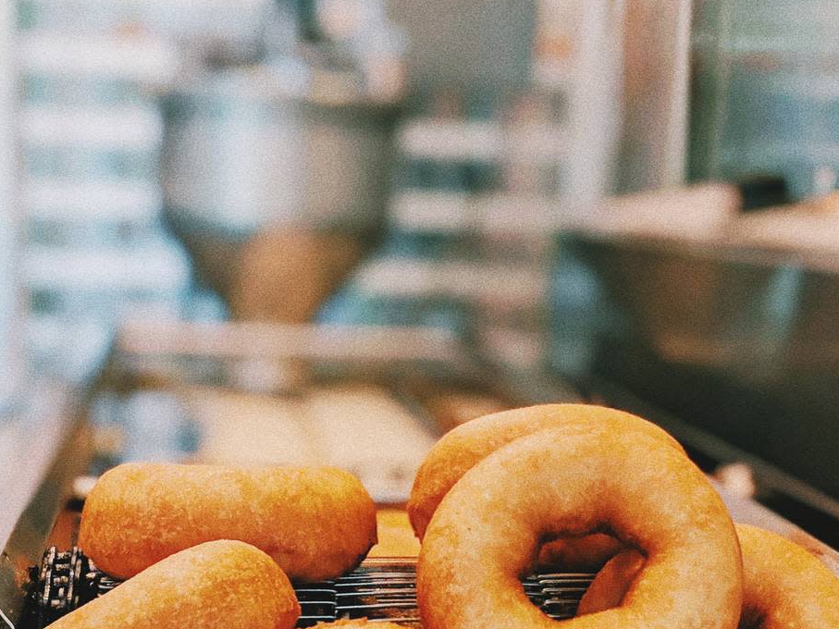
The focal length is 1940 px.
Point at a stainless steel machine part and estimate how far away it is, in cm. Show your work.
Position in the image: (277, 190)
Endpoints: (250, 71), (301, 378)
Size in the image = sqrt((301 - 250)**2 + (378 - 71)**2) = 311 px
Actual size ~ 36.0 cm
Distance from the camera = focal length * actual size / size in the image = 1940 * 36.0 / 311 = 224.6 cm
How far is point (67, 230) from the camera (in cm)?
287.4
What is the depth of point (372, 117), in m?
2.25
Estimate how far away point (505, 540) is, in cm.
81.7
